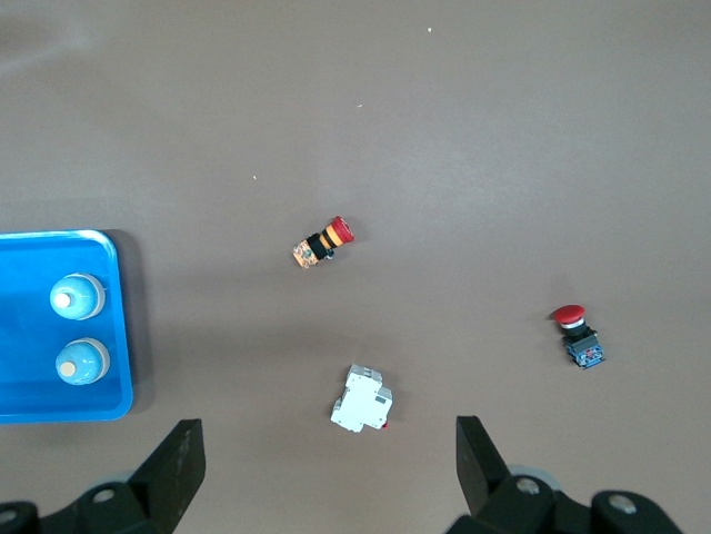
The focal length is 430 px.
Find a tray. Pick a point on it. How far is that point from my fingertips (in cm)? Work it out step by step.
Where the fingertips would meet: at (329, 425), depth ≈ 16.4 cm
Tray: at (36, 258), depth ≈ 59.3 cm
Forward = object depth - fingertip depth = 59.3 - 16.4 = 42.9 cm
Right of the fingertips ≈ -43.8 cm
Down from the fingertips ≈ -7.4 cm
Distance = √(forward² + right² + down²) = √(42.9² + (-43.8)² + (-7.4)²) = 61.8 cm
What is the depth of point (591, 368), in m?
0.58
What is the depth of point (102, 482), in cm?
63.5
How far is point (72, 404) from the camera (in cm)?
60.4
